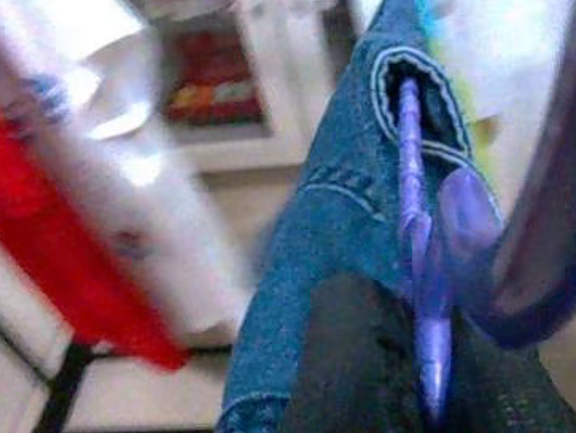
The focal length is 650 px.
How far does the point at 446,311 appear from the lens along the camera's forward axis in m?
0.074

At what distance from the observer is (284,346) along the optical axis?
0.098 m

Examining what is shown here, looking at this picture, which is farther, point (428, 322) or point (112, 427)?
point (112, 427)

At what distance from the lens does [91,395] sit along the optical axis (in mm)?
934

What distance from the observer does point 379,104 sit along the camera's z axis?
13.1cm

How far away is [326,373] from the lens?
6.4 cm

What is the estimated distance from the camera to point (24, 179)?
21.61 inches

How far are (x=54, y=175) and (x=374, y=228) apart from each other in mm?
495

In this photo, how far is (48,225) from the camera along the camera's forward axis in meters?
0.601

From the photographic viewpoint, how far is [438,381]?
6.8 cm

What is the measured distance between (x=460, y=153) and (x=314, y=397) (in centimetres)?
7.8

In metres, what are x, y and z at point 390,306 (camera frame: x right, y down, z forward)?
(0.012, 0.011, 0.075)

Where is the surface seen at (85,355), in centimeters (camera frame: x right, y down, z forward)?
(-29.4, 20.5, 96.5)

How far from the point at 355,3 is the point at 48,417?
2.266 ft

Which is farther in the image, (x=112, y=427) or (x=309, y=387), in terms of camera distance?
(x=112, y=427)

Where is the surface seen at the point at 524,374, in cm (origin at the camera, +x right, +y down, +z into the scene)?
(2.4, 1.6, 6.3)

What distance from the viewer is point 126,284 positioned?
711mm

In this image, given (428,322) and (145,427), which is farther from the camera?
(145,427)

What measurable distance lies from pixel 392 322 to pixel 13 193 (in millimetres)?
533

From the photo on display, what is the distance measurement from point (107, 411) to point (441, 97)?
0.875m

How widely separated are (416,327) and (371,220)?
3.9 centimetres
